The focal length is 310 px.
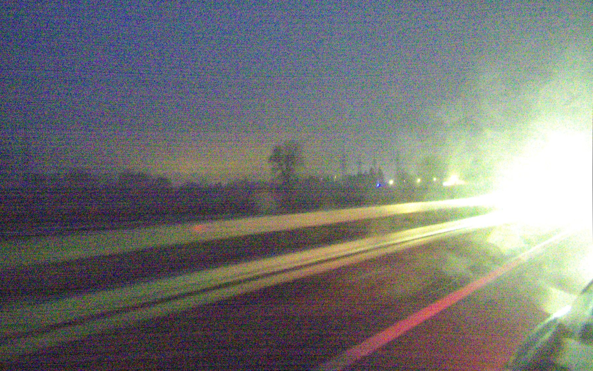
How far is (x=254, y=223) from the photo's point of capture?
27.0 feet

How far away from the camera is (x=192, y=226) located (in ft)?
23.9

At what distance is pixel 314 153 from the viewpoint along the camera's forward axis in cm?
222

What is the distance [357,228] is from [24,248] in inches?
296

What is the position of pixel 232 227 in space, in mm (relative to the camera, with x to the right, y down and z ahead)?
(-1511, 1101, 7686)

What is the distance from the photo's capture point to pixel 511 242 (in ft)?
24.4

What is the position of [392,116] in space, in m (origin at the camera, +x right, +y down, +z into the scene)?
(0.91, -0.58, 2.81)

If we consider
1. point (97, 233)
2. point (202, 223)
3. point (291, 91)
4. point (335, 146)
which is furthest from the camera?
point (202, 223)

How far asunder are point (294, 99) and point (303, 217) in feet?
24.7

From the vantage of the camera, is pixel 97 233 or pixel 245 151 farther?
pixel 97 233

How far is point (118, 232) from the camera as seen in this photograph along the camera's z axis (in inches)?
247

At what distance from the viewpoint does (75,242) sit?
18.6 feet

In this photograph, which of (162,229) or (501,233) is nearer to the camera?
(162,229)

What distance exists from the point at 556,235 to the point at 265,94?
33.5 ft

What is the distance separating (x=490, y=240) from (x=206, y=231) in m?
6.79

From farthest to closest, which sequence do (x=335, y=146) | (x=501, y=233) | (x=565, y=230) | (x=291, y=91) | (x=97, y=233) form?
(x=565, y=230) > (x=501, y=233) > (x=97, y=233) > (x=335, y=146) > (x=291, y=91)

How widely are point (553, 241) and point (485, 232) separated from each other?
1.43 m

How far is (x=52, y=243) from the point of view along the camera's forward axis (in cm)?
542

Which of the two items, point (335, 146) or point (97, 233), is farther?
point (97, 233)

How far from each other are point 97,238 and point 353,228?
642 centimetres

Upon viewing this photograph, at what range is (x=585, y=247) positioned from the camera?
685 cm

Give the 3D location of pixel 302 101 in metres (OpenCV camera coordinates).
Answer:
(0.08, -0.59, 2.36)

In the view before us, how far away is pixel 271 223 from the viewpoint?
27.6 ft
